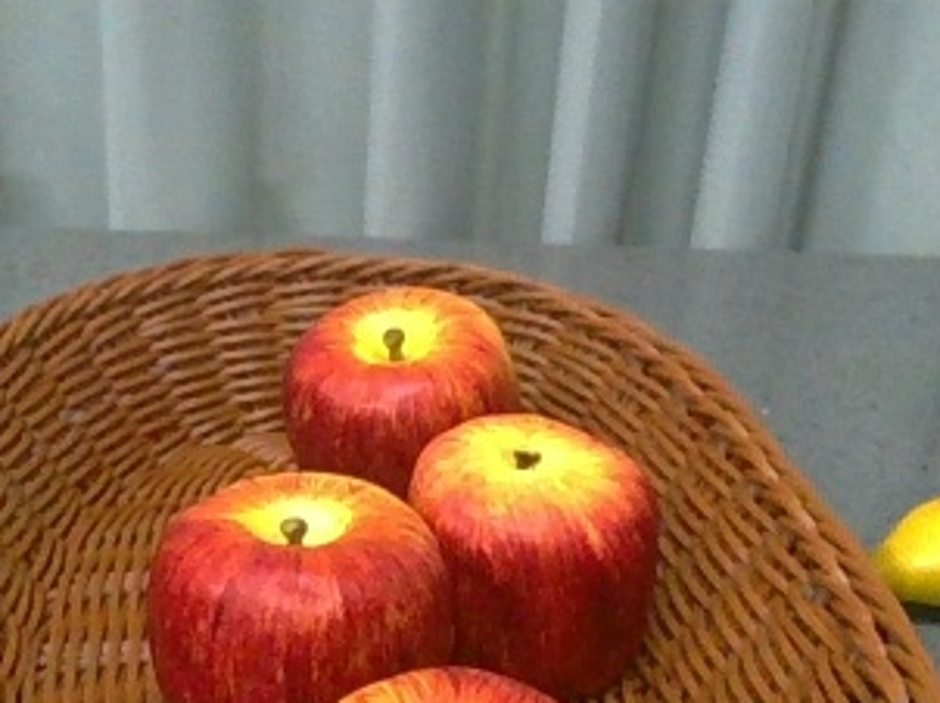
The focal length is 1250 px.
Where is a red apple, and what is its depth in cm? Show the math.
Position in the image: (403, 362)
Opposite edges: (296, 455), (487, 311)
Size in the image = √((487 − 296)² + (455 − 311)²) = 239 px
Physical size ≈ 7.2 cm
Depth = focal length × physical size / size in the image = 1250 × 7.2 / 239 = 37.7 cm
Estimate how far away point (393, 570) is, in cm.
26.8
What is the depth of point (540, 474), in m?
0.308
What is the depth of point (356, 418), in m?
0.347
